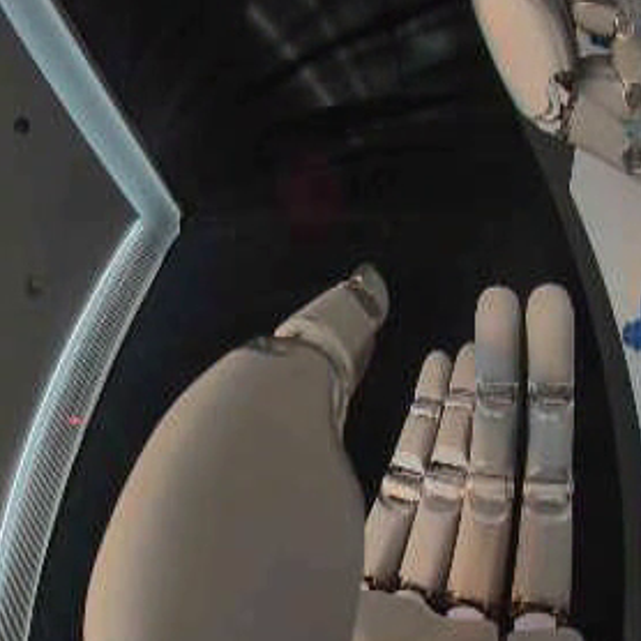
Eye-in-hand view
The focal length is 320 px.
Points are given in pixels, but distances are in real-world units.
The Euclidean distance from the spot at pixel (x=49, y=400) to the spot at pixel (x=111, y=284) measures 464mm.
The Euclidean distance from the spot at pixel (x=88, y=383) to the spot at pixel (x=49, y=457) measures 278mm.
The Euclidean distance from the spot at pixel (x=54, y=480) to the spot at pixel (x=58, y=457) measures 71mm.
